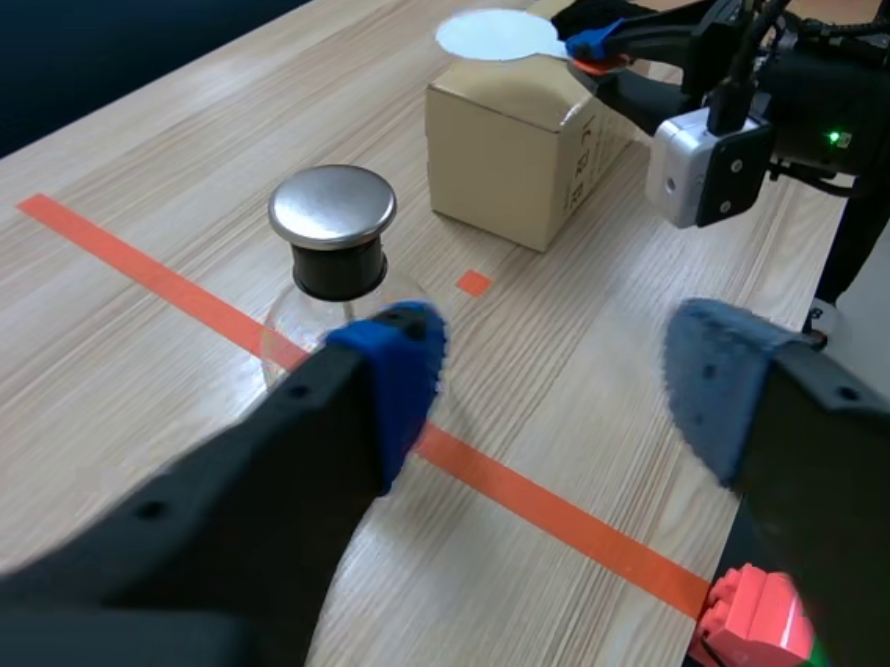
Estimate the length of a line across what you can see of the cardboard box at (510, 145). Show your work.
True span ≈ 13.8 cm
Opposite edges: (432, 82), (580, 202)
Span in the image = √((580 − 432)² + (202 − 82)²) = 191 px
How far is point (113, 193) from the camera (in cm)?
46.4
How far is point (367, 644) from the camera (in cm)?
27.8
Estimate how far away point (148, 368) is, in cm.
36.6
